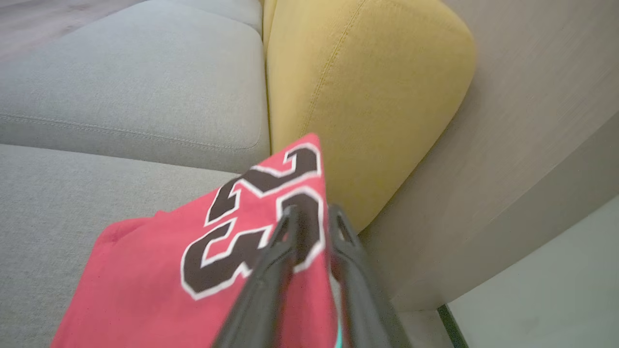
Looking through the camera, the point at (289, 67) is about fifty-four centimetres away.
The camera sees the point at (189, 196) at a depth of thirty-three centimetres.
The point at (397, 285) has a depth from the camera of fifty-seven centimetres.
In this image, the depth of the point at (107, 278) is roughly seventeen centimetres.
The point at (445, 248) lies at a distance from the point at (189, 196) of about forty-seven centimetres.
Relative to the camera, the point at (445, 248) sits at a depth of forty-seven centimetres.
